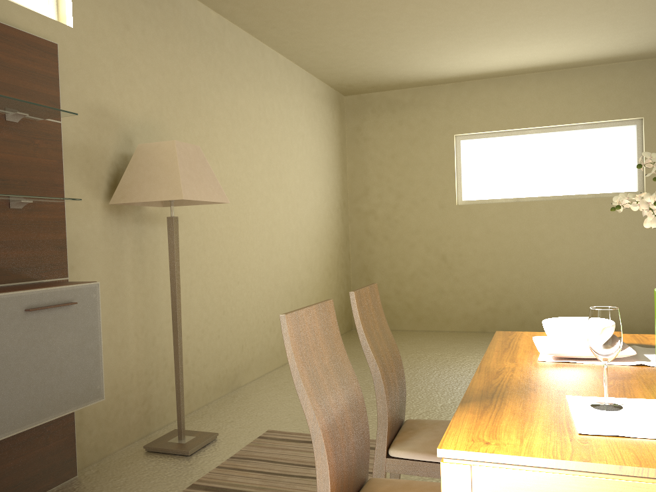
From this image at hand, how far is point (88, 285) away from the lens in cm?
274

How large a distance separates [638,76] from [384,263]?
3509 millimetres

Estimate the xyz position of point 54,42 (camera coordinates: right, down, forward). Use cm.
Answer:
(-140, -104, 303)

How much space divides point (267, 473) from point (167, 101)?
8.14 feet

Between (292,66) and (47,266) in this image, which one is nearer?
(47,266)

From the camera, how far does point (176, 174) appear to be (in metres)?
3.24

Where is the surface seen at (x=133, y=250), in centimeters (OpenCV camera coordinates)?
(-119, 3, 362)

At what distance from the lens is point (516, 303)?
687 centimetres

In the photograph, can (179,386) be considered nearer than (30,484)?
No

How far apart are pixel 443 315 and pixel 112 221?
15.4 feet

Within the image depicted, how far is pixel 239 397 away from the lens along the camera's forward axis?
4.52 m

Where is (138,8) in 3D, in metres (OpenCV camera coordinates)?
(-1.20, -1.50, 3.74)

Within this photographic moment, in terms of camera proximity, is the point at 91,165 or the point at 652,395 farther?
the point at 91,165

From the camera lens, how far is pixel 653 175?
6.34 m

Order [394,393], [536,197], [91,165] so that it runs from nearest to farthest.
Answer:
[394,393]
[91,165]
[536,197]

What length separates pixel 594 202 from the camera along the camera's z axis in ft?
21.5

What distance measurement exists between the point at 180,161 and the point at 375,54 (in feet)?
10.4

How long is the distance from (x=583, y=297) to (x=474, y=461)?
607 cm

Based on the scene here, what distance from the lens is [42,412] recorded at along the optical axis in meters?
2.47

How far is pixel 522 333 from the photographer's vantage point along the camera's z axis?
94.0 inches

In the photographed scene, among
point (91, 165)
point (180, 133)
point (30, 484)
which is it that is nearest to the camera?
point (30, 484)

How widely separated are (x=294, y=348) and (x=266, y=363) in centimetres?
387

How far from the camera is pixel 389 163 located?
7.36 metres
